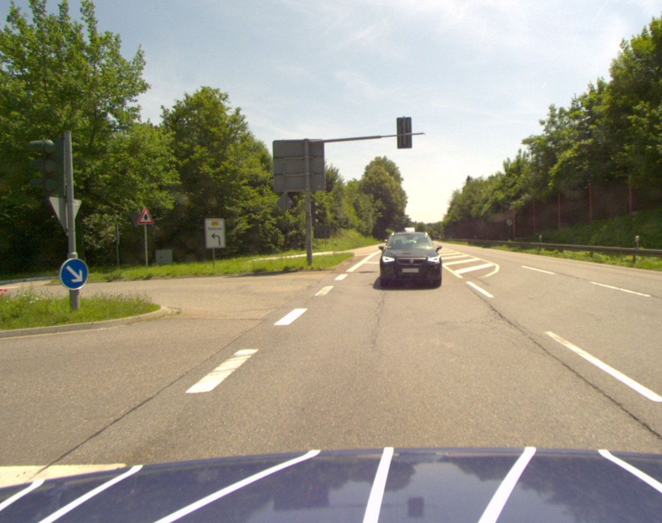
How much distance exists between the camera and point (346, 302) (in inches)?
394

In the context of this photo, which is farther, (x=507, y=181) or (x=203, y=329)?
(x=507, y=181)

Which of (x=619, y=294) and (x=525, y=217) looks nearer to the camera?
(x=619, y=294)

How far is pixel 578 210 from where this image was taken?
30432 mm

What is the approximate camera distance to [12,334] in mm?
8144

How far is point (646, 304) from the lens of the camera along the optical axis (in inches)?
326

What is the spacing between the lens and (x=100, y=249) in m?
34.0

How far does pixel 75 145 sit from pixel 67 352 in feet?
89.2

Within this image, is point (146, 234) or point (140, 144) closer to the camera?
point (140, 144)

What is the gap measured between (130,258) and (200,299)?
2709 cm

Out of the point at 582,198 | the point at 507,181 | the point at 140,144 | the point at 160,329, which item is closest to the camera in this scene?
the point at 160,329

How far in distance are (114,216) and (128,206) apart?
225 centimetres

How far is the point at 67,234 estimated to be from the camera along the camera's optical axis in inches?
1311

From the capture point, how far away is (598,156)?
1074 inches

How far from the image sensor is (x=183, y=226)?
35822mm

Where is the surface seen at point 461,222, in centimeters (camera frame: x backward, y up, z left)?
(-7532, 727, -2484)

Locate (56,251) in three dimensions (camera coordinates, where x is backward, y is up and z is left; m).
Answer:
(-34.26, 0.88, 19.82)

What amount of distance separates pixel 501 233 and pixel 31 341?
46108mm

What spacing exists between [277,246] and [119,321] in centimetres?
3142

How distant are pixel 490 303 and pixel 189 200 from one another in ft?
111

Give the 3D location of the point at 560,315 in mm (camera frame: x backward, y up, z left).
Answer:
(-7643, -1056, -4494)

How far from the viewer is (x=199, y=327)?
26.0ft

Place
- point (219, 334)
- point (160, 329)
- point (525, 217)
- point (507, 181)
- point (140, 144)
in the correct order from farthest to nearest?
point (507, 181), point (525, 217), point (140, 144), point (160, 329), point (219, 334)
